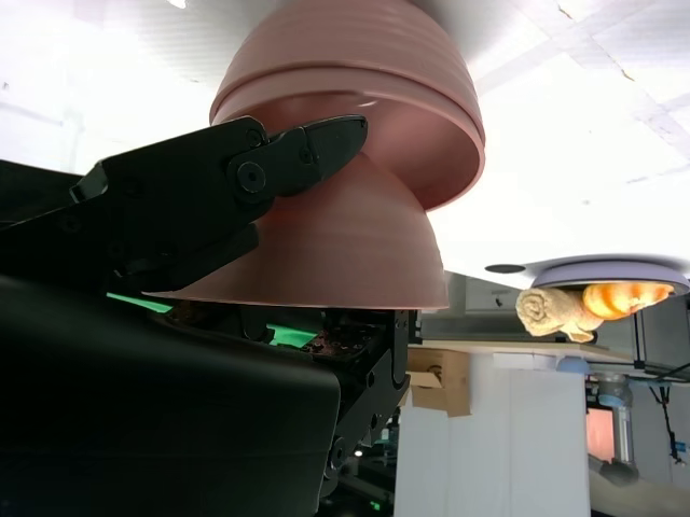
Question: Tell me the distance from the viewpoint to the held bowl at (323,243).
Answer: approximately 13.3 centimetres

Question: The surface at (616,120) is how far from the camera?
Answer: approximately 26.1 centimetres

Question: farther from camera: the surface at (81,113) than the surface at (646,375)? Write 1 for yes and 0 for no.
Answer: 0

Question: What distance separates the surface at (467,222) from the camera?
Answer: approximately 44.9 centimetres

Question: Say how much deeper the surface at (638,178) sits than the surface at (479,49).
Answer: approximately 11.4 centimetres

Question: For this image, is the surface at (251,284) less than 30 centimetres away from the camera? Write 1 for yes and 0 for no.
Answer: 1

